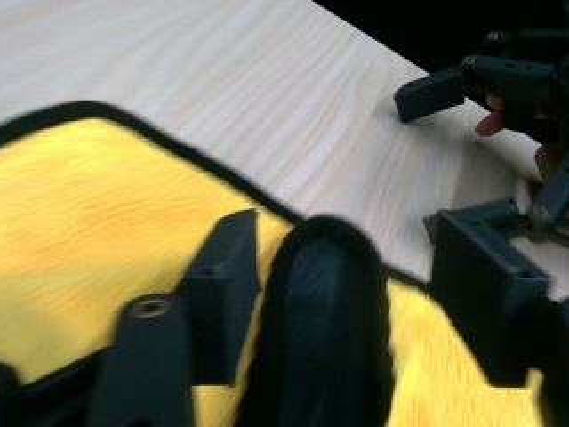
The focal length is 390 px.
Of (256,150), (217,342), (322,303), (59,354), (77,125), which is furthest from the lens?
(256,150)

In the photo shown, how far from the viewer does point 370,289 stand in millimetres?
146

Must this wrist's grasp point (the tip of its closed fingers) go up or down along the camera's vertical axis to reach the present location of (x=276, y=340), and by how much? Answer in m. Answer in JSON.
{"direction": "down", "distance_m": 0.030}

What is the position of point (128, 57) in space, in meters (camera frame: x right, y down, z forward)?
(-0.079, -0.080, 0.204)

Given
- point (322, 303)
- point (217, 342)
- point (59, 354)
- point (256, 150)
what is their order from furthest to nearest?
1. point (256, 150)
2. point (322, 303)
3. point (59, 354)
4. point (217, 342)

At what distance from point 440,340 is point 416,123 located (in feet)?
0.48

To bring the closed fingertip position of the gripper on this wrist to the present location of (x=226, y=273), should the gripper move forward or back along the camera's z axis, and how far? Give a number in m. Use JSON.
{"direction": "back", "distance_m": 0.039}

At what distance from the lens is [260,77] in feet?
0.75

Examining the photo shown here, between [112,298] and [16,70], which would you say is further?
[16,70]

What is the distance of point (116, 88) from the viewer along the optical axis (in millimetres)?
189

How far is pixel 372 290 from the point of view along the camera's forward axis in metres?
0.15

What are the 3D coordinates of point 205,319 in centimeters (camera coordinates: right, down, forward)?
(-1.4, 2.0, 7.2)

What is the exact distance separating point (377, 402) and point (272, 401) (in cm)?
3.8

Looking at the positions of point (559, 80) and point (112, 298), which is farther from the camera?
point (559, 80)

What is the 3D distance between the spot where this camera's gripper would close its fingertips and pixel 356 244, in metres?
0.04

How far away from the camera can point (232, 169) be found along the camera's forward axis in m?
0.17

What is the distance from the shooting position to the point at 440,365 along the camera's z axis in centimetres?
15.2

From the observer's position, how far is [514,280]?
0.07 meters

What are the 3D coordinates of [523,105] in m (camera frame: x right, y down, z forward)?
(0.135, -0.061, 0.208)

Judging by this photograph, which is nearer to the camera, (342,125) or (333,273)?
(333,273)

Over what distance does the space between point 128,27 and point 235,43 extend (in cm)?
6.0

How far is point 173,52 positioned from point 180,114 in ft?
0.16

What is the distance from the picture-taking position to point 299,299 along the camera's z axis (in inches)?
5.15

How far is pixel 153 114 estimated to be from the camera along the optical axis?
0.19 m

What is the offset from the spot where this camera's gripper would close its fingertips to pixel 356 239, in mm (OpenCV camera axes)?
(11, 3, 43)

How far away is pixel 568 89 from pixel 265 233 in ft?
0.51
